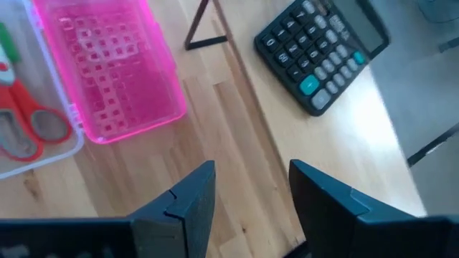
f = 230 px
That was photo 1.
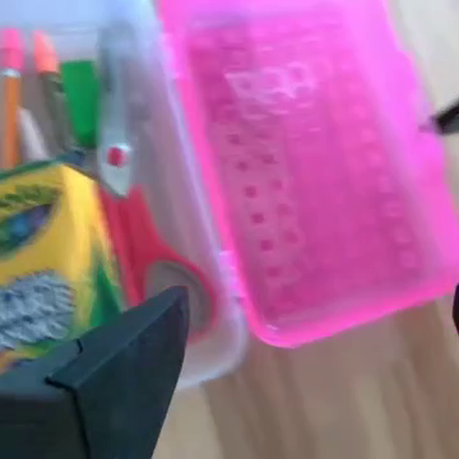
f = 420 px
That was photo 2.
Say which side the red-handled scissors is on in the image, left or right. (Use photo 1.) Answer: Left
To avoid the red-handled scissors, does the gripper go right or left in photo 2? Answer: Right
